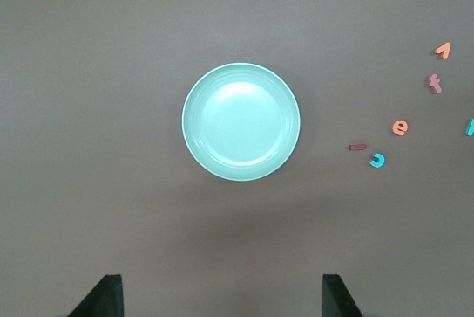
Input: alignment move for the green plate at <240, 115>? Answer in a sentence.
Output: For a straight-on approach to the green plate at <240, 115>, shift the end effector 3 mm right and 91 mm up.
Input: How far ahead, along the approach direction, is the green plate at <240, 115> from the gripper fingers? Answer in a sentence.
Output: The along-axis distance from the fingertips to the green plate at <240, 115> works out to 426 mm.
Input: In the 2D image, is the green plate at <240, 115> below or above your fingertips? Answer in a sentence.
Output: The green plate at <240, 115> appears above the fingertips in the 2D image.
